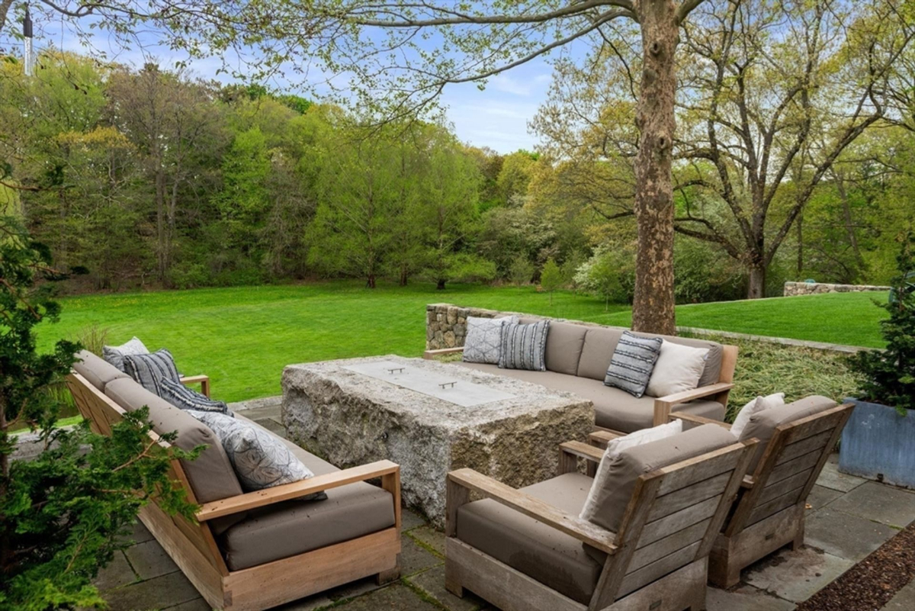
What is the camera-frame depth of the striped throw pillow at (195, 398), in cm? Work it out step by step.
Opposite edges: (159, 383), (231, 416)
Physical span parallel to the image plane ≈ 40.5 cm
Apparent span = sqrt((231 - 159)^2 + (416 - 383)^2) = 79 px
Focal length ≈ 620 px
Distance from the camera = focal length * physical span / apparent span = 620 * 40.5 / 79 = 317.8 cm
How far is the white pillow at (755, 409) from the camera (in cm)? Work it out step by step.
Opposite edges: (729, 431), (783, 392)
Physical span parallel to the image plane ≈ 28.5 cm
Apparent span = sqrt((783 - 729)^2 + (431 - 392)^2) = 67 px
Distance from the camera = focal length * physical span / apparent span = 620 * 28.5 / 67 = 263.7 cm
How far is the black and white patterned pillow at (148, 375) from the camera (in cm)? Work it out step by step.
Opposite edges: (125, 372), (178, 372)
Physical span parallel to the image plane ≈ 30.2 cm
Apparent span = 178 - 125 = 53 px
Distance from the camera = focal length * physical span / apparent span = 620 * 30.2 / 53 = 353.3 cm
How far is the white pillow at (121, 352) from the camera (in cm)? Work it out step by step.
Opposite edges: (108, 362), (139, 339)
Physical span parallel to the image plane ≈ 23.7 cm
Apparent span = sqrt((139 - 108)^2 + (362 - 339)^2) = 39 px
Distance from the camera = focal length * physical span / apparent span = 620 * 23.7 / 39 = 376.8 cm
